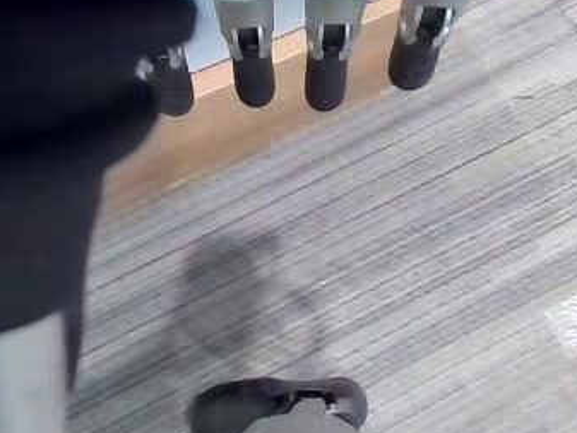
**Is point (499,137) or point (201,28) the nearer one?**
point (201,28)

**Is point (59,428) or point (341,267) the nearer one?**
point (59,428)

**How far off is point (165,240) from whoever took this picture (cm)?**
58.7

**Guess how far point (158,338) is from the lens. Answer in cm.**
56.3

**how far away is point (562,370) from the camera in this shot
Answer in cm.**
58.2

